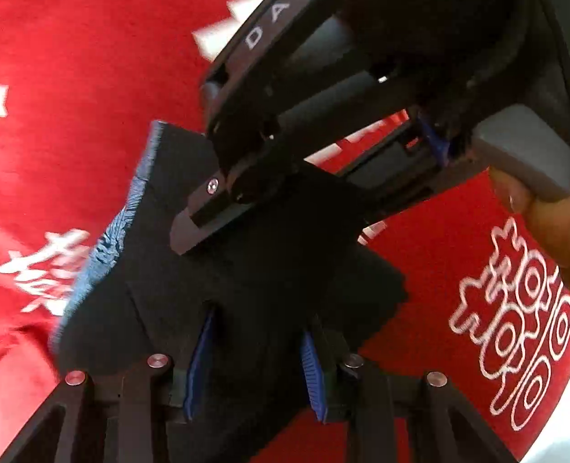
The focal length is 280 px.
Prompt: Measured from the camera, is pixel (88, 75) farther than pixel (252, 373)?
Response: Yes

Prompt: So how far away from us is pixel (464, 254) in this picture? In inches, please. Roughly is fine. Number only.
Response: 10

Prompt: Tell me how far into the scene pixel (193, 337) sits, measured from the camera. In inches, please. Roughly is fine. Number only.
Response: 3

Prompt: Which is nearer to us in this shot, pixel (397, 222) or pixel (190, 406)?
Response: pixel (190, 406)

Prompt: please estimate depth for pixel (72, 181)
In inches, please. Roughly is fine. Number only.
Response: 9

Prompt: how far pixel (190, 406) from pixel (464, 254)
In inches, please. Roughly is fine. Number only.
Response: 11

